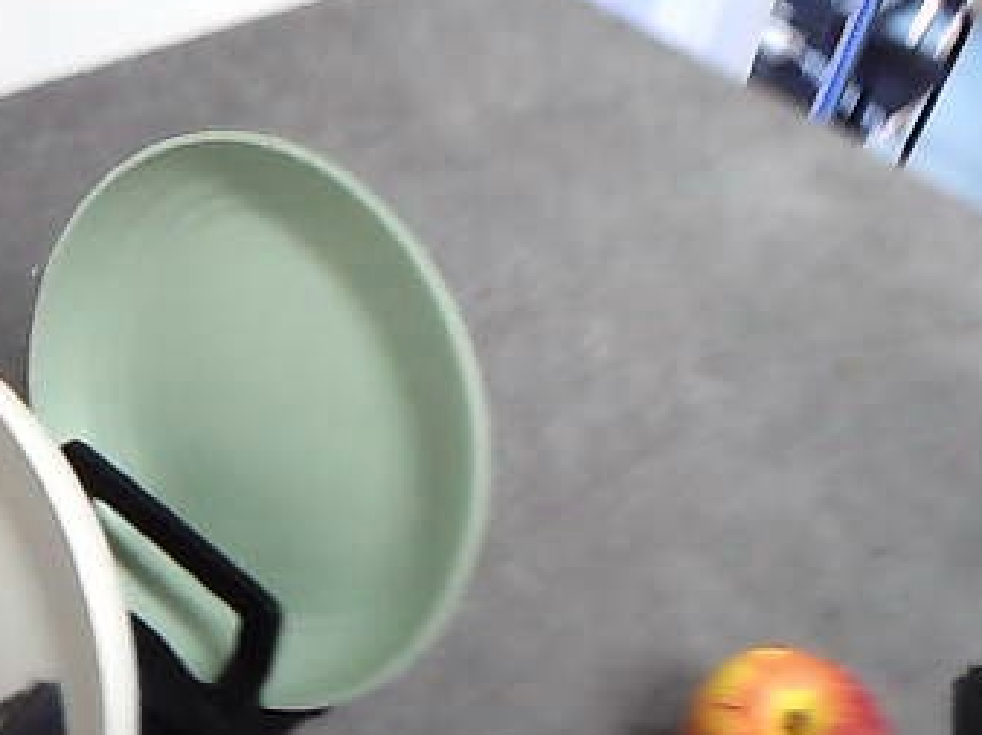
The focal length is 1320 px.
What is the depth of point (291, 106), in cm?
80.9
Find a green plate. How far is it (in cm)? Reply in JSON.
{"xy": [248, 335], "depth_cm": 47.4}
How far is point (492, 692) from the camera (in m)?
0.526
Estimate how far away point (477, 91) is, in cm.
87.1
